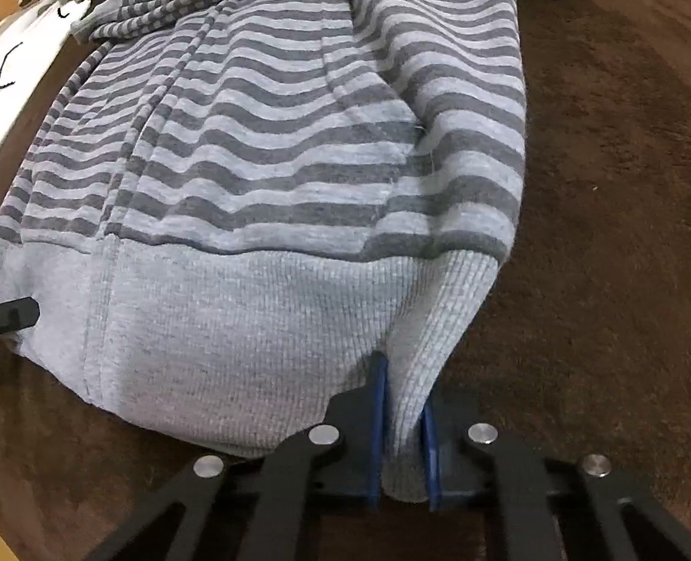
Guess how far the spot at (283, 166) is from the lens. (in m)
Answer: 0.152
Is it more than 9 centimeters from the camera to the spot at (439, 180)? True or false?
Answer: true
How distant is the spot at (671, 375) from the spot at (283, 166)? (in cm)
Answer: 17.8
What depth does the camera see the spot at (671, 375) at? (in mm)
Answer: 94
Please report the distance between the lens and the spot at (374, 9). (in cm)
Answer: 16.3
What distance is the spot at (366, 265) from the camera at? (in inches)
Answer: 5.0
